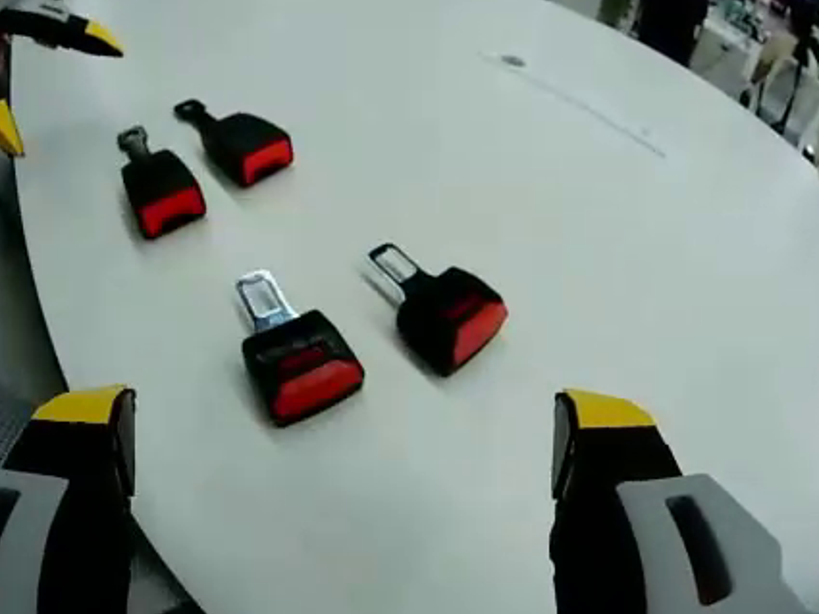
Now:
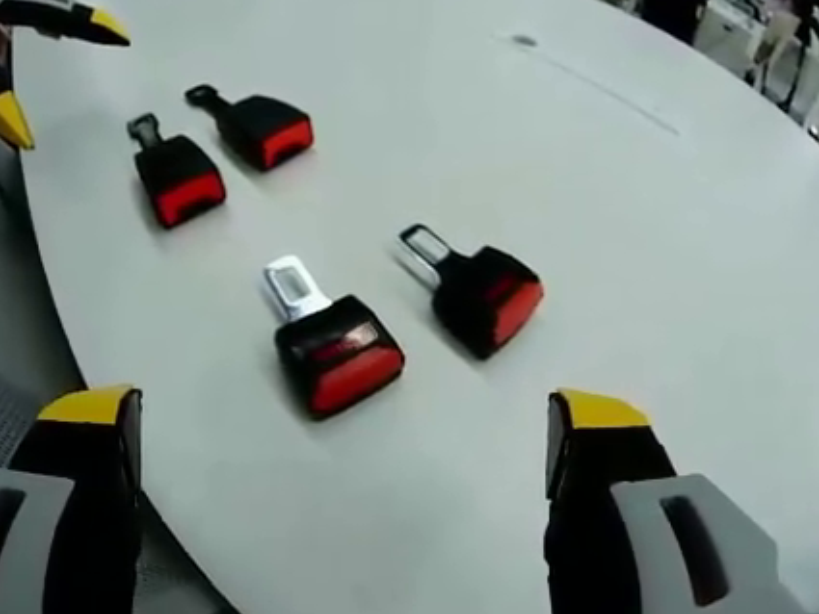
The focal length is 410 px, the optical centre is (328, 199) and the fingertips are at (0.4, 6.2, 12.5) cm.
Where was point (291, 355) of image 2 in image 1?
[258, 364]
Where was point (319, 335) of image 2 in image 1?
[284, 346]
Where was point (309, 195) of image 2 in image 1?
[286, 210]
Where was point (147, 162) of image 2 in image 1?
[132, 175]
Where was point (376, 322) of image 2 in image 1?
[338, 337]
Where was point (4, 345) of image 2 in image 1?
out of view
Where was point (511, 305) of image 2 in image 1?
[473, 324]
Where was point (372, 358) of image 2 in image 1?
[332, 371]
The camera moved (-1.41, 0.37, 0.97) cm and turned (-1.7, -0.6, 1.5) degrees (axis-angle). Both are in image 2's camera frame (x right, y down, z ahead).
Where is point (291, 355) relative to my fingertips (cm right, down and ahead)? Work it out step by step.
Same point in image 1: (258, 364)
Lens distortion: too large to triangulate
Depth by eye ≈ 17.9 cm
Right of the camera ≈ -1.7 cm
Down from the camera ≈ 7.2 cm
Offset = (right, down, depth) − fingertips = (-1.7, 7.2, 17.9) − (0.4, 6.2, 12.5) = (-2.1, 1.0, 5.4) cm
Between the fingers? no
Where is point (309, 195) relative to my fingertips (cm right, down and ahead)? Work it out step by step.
Same point in image 1: (286, 210)
Lens distortion: small
Corrected for the turn = (286, 210) rotated by (1.7, 0.6, -1.5) degrees = (290, 199)
Parallax in x = 290 − 309 = -19 px
Pixels from centre = 290 − 328 = -38 px
Depth = (focal length × move right − pixels from centre × move ahead) / parallax = (410 × (-1.41) − (-38) × 0.97) / (-19) = (-578.1 − (-36.86)) / (-19) = -541.24 / (-19) = 28.5 cm
Right of the camera = (x − centre x) × depth / focal length = (309 − 328) × 28.5 / 410 = -1.3 cm
Down from the camera = (y − centre y) × depth / focal length = (195 − 199) × 28.5 / 410 = -0.3 cm
Offset = (right, down, depth) − fingertips = (-1.3, -0.3, 28.5) − (0.4, 6.2, 12.5) = (-1.7, -6.5, 16.0) cm
Between the fingers? no
